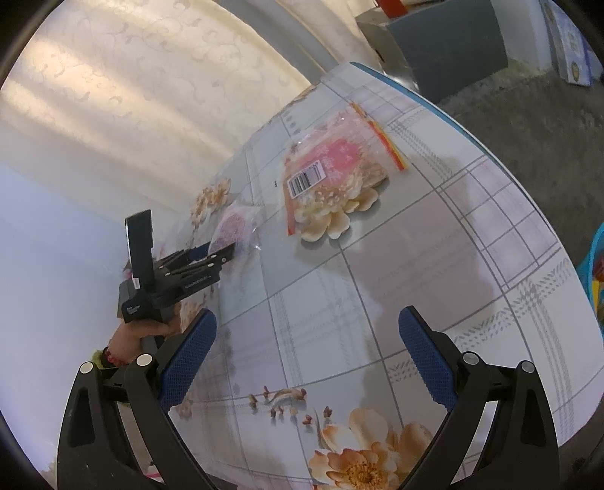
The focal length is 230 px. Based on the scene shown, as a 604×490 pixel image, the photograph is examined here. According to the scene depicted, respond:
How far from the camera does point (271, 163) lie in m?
0.351

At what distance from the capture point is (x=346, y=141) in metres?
0.264

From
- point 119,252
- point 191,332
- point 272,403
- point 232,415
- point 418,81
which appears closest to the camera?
point 191,332

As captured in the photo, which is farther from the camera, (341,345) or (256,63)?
(256,63)

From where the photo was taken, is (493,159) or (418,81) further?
(418,81)

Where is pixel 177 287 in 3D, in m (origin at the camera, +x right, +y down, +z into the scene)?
(-0.145, 0.044, 0.227)

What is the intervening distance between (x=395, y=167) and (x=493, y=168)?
0.099 metres

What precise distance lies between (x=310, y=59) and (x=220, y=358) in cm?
98.4

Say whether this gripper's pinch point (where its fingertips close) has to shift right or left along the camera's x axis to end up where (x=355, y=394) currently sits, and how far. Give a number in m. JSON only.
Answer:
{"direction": "right", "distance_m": 0.038}

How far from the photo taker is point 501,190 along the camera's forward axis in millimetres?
136

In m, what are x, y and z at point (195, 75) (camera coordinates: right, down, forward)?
(-0.423, -0.653, 0.616)

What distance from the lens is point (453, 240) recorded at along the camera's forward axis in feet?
0.510

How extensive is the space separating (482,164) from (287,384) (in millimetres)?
281

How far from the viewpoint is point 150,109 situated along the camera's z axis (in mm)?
666

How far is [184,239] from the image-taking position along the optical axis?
1.696ft

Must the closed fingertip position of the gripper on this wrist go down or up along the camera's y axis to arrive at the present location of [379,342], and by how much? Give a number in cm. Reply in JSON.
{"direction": "down", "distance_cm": 3.9}

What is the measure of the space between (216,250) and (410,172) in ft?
0.896

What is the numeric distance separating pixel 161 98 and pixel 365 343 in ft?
3.422

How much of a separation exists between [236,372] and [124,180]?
112.5 cm

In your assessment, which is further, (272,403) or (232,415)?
(232,415)

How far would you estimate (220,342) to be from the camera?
299 mm

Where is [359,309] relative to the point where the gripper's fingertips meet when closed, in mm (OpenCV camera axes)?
(43, 16, 60)

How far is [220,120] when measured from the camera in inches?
31.43

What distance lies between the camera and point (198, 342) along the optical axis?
0.087m

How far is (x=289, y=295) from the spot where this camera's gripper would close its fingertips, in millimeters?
118

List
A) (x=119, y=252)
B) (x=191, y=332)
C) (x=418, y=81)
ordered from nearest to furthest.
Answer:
(x=191, y=332), (x=418, y=81), (x=119, y=252)

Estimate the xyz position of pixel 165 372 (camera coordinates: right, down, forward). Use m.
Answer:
(-0.050, 0.044, 0.061)
